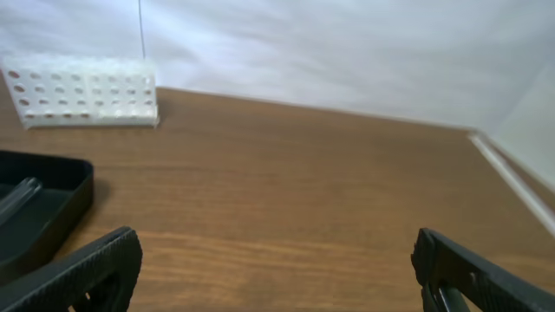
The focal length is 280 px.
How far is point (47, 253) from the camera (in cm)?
23.8
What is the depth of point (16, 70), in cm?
36.2
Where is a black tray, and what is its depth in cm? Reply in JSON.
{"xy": [48, 232], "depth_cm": 23.3}
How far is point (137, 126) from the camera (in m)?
0.453
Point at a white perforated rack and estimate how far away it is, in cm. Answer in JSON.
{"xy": [70, 90], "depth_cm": 38.7}
